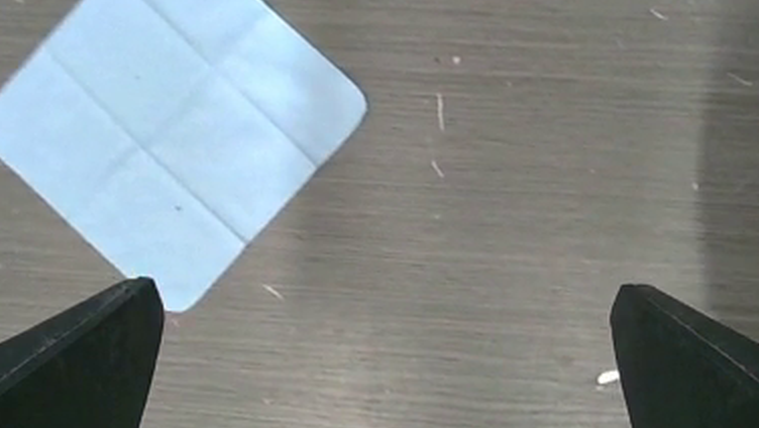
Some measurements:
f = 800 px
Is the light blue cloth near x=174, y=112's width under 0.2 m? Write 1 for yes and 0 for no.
1
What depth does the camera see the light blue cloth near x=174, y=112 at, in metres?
roughly 0.371 m
